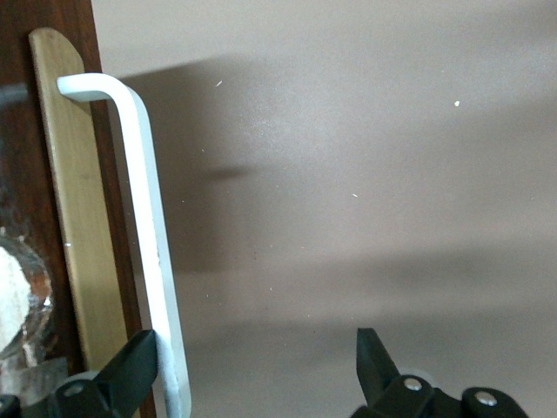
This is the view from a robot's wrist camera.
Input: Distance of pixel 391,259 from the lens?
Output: Approx. 26.7 centimeters
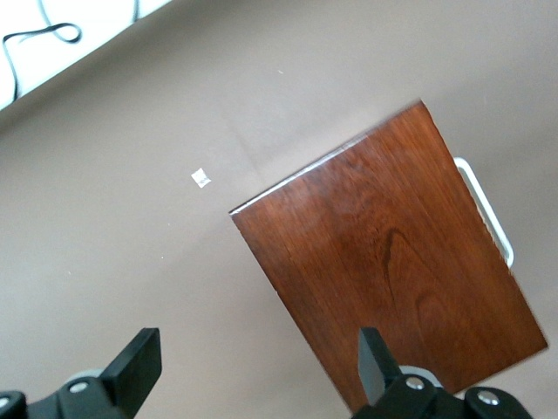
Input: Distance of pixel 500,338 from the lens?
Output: Approx. 40.4 centimeters
